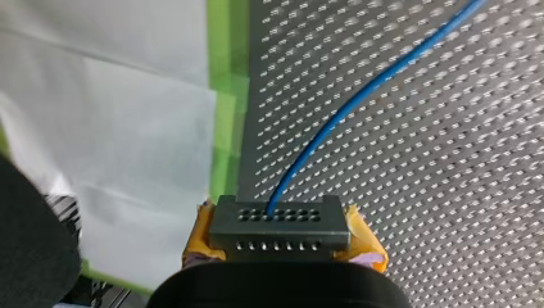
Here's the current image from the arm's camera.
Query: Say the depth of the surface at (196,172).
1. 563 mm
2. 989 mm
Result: 1.
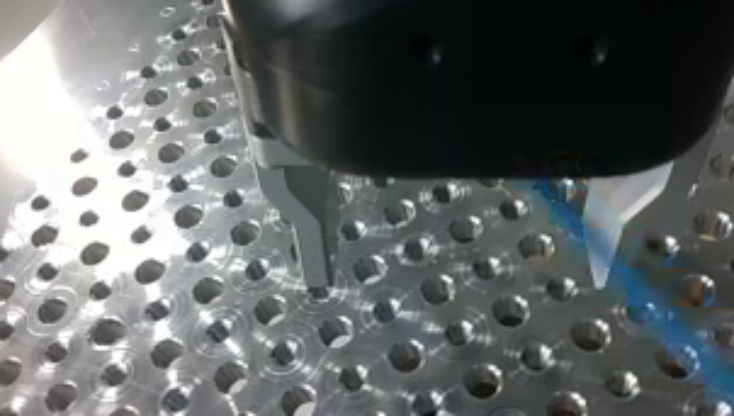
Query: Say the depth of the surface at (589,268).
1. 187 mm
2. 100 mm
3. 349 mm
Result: 1.
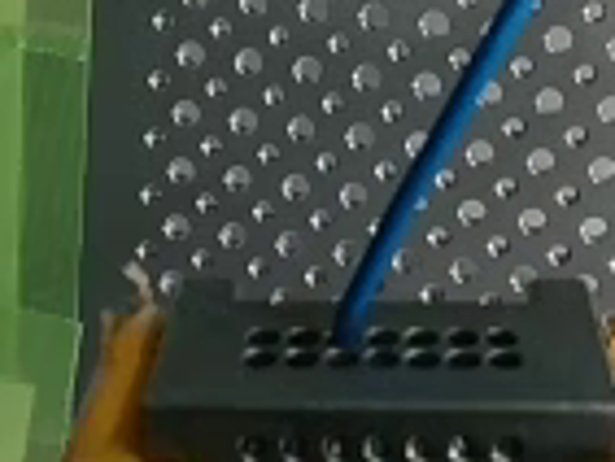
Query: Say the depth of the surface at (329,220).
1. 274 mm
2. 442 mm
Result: 2.
